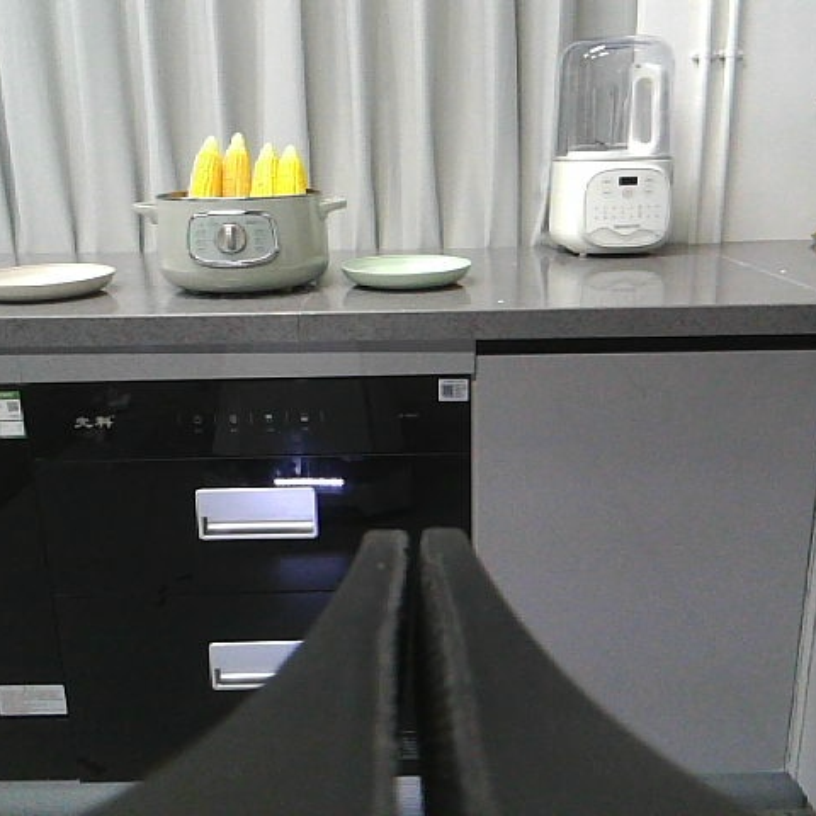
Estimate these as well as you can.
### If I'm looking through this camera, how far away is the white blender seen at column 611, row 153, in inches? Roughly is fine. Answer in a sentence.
The depth of the white blender seen at column 611, row 153 is 58 in.

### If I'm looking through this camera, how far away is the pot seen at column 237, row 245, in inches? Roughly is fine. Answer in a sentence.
The depth of the pot seen at column 237, row 245 is 44 in.

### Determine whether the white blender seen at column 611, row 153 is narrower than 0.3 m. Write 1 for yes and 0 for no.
1

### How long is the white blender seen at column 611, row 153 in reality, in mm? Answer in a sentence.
Taking its longest dimension, the white blender seen at column 611, row 153 measures about 363 mm.

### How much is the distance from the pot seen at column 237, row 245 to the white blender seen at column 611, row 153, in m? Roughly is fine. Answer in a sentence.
In the real scene, the pot seen at column 237, row 245 and the white blender seen at column 611, row 153 are separated by 0.70 m, point to point.

